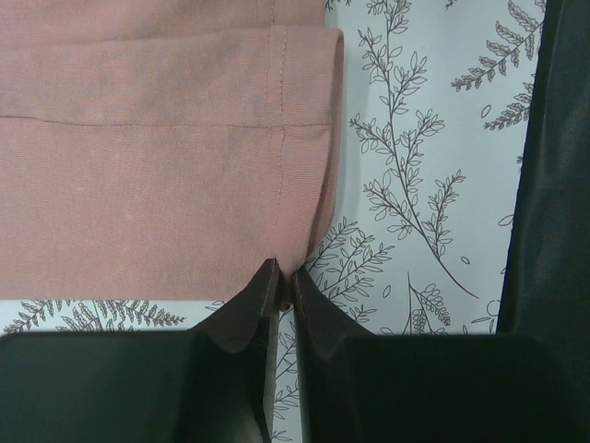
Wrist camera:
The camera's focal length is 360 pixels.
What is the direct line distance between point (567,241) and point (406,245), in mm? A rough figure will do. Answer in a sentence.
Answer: The distance separating point (567,241) and point (406,245) is roughly 62 mm.
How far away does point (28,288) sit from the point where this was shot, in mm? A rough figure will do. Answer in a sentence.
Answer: The camera sees point (28,288) at a depth of 167 mm.
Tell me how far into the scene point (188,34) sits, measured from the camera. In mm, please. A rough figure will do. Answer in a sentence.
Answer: From the lens, point (188,34) is about 141 mm away.
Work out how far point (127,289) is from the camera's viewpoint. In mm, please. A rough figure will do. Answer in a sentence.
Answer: Looking through the camera, point (127,289) is about 162 mm away.
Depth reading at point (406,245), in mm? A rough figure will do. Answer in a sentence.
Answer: As far as I can tell, point (406,245) is 147 mm from the camera.
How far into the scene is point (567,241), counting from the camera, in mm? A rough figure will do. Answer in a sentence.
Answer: The depth of point (567,241) is 140 mm.
